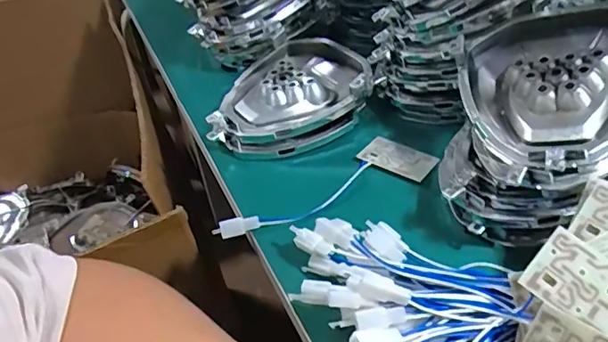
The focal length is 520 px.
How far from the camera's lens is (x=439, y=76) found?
0.453m

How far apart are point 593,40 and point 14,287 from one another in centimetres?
40.1

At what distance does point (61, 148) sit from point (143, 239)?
0.789 m

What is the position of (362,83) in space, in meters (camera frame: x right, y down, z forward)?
(0.049, -0.074, 0.440)

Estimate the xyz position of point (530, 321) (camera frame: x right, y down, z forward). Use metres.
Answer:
(0.124, 0.083, 0.285)

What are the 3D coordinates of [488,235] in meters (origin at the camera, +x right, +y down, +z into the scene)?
(0.132, 0.046, 0.371)

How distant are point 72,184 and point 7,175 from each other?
38.9 cm

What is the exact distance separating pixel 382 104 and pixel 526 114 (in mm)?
163

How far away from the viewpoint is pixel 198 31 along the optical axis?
21.73 inches

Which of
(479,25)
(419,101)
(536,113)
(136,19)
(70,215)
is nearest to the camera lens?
(536,113)

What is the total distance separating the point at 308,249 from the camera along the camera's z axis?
361 mm

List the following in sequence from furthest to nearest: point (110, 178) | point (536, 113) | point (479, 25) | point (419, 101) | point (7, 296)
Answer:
1. point (110, 178)
2. point (419, 101)
3. point (479, 25)
4. point (536, 113)
5. point (7, 296)

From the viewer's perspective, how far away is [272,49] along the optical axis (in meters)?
0.552

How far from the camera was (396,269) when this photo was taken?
13.09 inches

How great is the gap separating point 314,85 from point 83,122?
0.693 meters

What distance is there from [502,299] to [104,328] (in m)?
0.218

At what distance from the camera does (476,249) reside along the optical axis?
1.230 feet

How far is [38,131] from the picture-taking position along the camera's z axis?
106.9 cm

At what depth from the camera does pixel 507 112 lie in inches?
14.46

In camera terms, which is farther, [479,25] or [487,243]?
[479,25]

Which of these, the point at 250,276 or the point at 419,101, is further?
the point at 250,276

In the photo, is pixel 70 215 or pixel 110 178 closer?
pixel 70 215

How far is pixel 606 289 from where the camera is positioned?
0.278 meters
